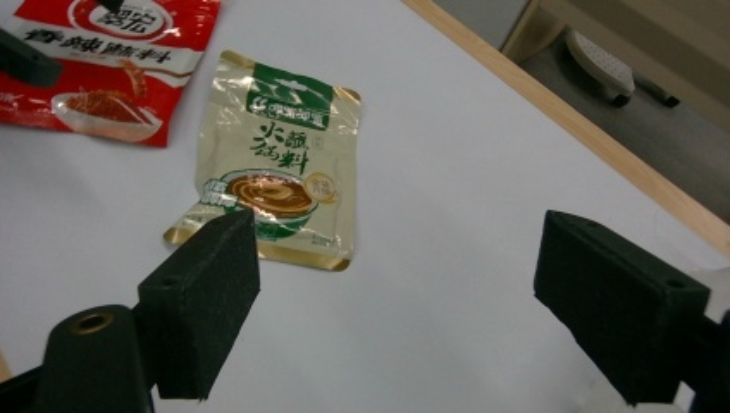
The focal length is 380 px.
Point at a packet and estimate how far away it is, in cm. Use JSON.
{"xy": [279, 128], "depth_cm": 31.7}
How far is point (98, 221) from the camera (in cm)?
24.5
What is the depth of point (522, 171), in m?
0.368
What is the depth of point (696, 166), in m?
1.526
